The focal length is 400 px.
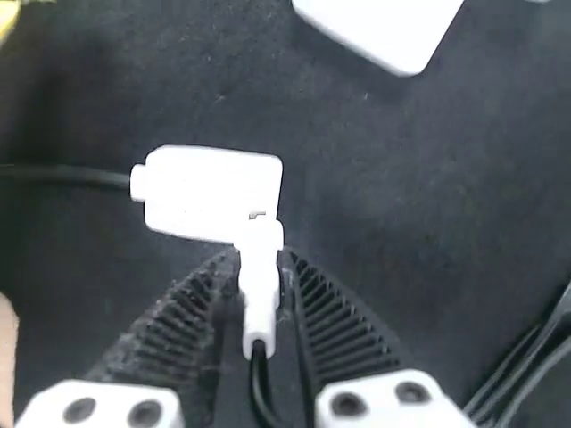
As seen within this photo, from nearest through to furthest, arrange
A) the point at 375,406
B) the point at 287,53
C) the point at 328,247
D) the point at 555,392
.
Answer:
the point at 375,406
the point at 287,53
the point at 328,247
the point at 555,392

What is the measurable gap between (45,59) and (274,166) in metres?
0.10

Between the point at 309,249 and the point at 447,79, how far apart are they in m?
0.09

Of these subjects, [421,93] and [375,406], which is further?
[421,93]

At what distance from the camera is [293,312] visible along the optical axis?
0.10 m

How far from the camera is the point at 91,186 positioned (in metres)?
0.17

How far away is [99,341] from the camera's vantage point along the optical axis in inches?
7.44

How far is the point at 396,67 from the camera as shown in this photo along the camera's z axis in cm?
15.1

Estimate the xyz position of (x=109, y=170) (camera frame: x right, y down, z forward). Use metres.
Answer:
(-0.069, -0.015, 0.164)

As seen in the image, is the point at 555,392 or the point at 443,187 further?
the point at 555,392

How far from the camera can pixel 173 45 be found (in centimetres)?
15.0

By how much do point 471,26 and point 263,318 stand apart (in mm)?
127

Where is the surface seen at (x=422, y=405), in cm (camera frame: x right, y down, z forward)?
(2.6, 3.6, 7.4)

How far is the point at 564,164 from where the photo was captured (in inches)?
6.38

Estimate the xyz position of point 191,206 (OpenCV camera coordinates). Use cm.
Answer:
(-3.2, -0.1, 14.4)

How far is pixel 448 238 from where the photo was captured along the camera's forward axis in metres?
0.17

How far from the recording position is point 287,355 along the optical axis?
18.8 cm

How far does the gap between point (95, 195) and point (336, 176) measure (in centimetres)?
9.9

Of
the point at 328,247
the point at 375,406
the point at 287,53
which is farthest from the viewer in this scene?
the point at 328,247

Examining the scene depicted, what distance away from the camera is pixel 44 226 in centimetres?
17.1

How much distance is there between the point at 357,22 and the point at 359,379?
0.12 m

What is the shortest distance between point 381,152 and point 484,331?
9.7cm

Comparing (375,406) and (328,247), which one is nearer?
(375,406)
